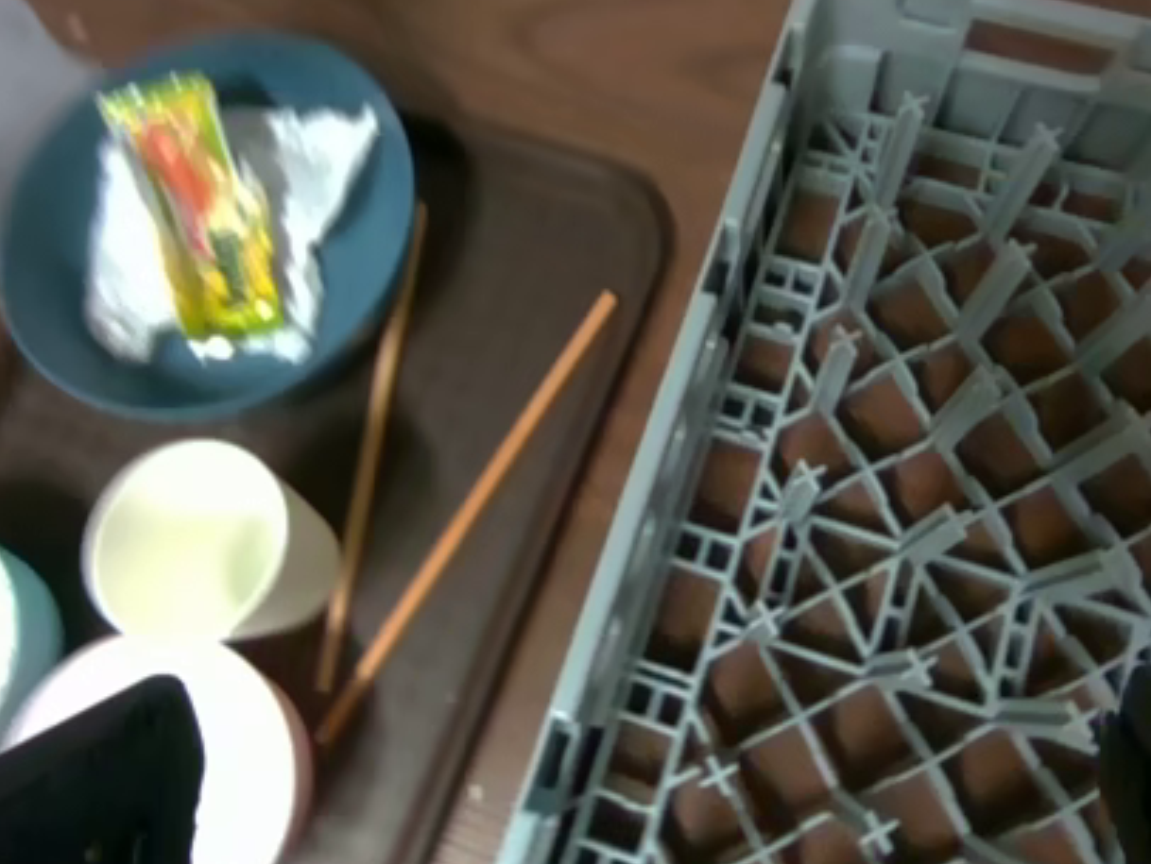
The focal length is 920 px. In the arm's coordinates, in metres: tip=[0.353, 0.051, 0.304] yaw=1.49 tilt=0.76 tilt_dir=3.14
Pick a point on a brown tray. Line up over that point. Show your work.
Brown tray: pixel (548, 233)
Spot straight below the gripper: (696, 737)
Error right in the image ≈ -0.071 m
Error up in the image ≈ 0.241 m
Image right, in the arm's axes = (cos(yaw), sin(yaw)) = (cos(1.49), sin(1.49)) = (0.081, 0.997)
Image up, in the arm's axes = (-sin(yaw), cos(yaw)) = (-0.997, 0.081)
Move = error right × image right + error up × image up = -0.071 × (0.081, 0.997) + 0.241 × (-0.997, 0.081) = (-0.246, -0.051) m
Target = tip + move = (0.353, 0.051) + (-0.246, -0.051) = (0.107, 0.000) m
Length of the move = √((-0.246)² + (-0.051)²) = 0.251 m
Lined up to begin with (within 0.02 m)? 0.251 ≥ 0.02, so no
